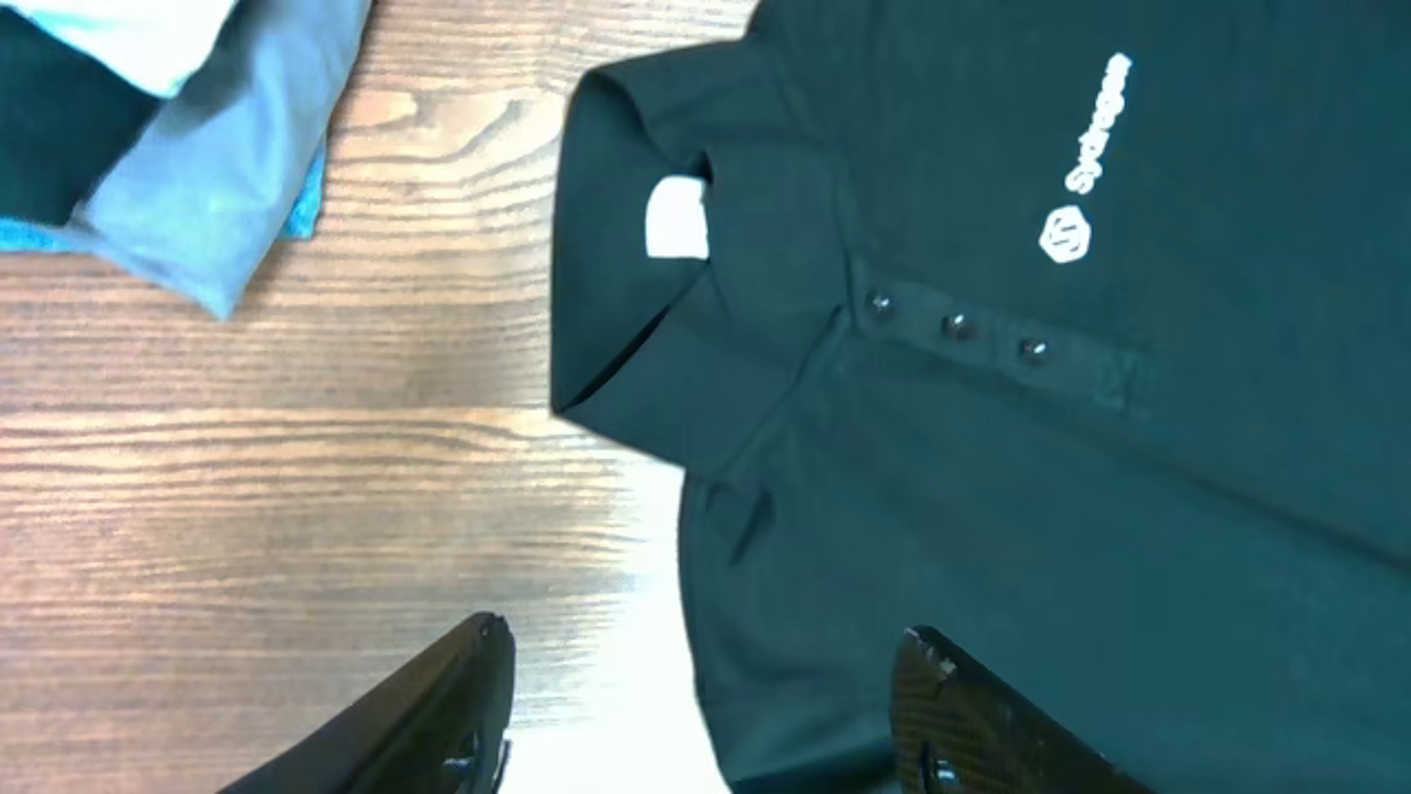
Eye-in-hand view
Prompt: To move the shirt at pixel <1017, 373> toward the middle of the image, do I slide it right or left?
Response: left

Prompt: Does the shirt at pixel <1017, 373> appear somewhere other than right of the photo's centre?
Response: no

